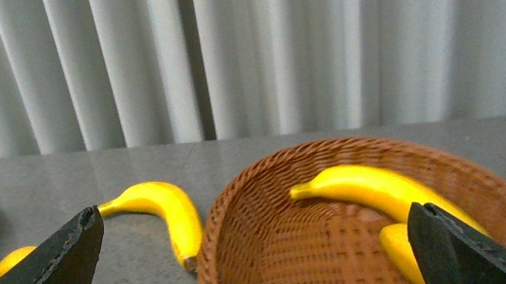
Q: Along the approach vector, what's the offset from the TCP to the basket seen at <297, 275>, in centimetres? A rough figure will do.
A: 14 centimetres.
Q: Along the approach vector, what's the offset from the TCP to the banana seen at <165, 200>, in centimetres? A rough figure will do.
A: 25 centimetres.
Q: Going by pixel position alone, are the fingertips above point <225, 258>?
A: Yes.
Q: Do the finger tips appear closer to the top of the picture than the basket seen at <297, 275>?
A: Yes.
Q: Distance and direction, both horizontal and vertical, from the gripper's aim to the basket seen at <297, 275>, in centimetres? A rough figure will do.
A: 6 centimetres to the right, then 20 centimetres down.
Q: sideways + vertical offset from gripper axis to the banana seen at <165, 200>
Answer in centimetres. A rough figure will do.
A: 6 centimetres to the left, then 21 centimetres down.
